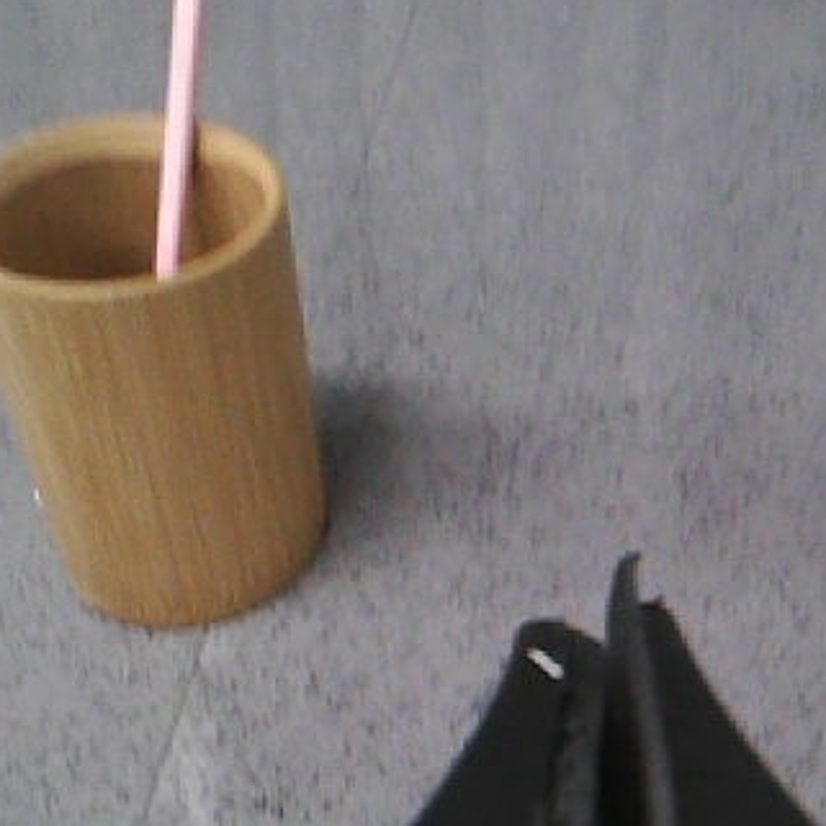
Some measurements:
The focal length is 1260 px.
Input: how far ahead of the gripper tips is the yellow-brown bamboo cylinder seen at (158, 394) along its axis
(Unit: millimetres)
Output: 192 mm more.
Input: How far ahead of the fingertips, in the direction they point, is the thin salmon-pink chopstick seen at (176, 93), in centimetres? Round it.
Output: 25 cm.
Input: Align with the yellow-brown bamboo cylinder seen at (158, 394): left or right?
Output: Confirmed: left.
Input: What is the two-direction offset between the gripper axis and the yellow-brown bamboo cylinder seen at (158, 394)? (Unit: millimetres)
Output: You'd move 108 mm left and 46 mm down.
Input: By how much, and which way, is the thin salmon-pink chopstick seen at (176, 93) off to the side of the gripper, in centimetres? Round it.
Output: 11 cm left, approximately.
